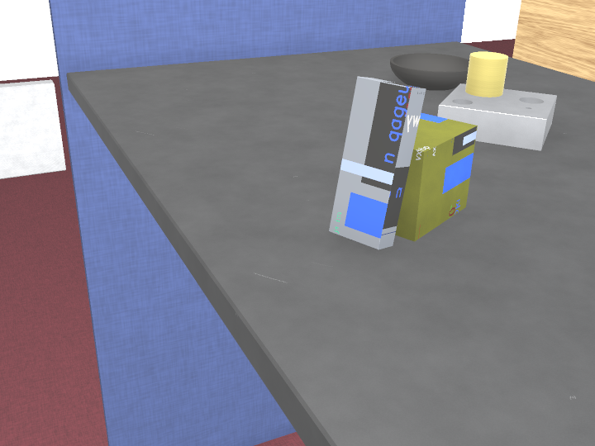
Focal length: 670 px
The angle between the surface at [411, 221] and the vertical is 0°.
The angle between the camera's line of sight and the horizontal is 26°.
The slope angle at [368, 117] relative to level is 77°.
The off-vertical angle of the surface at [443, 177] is 0°.
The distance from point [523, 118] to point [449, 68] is 347 mm.
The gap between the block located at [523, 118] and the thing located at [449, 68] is 82 mm.
